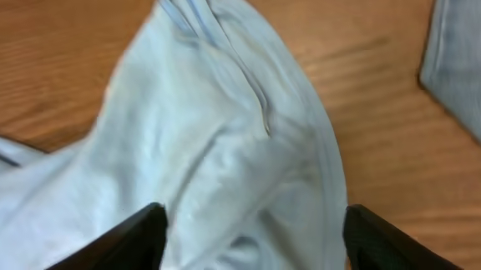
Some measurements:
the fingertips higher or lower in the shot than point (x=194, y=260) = higher
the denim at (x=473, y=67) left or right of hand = right
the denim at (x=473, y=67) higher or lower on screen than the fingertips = higher
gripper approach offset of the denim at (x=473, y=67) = 9.3 centimeters
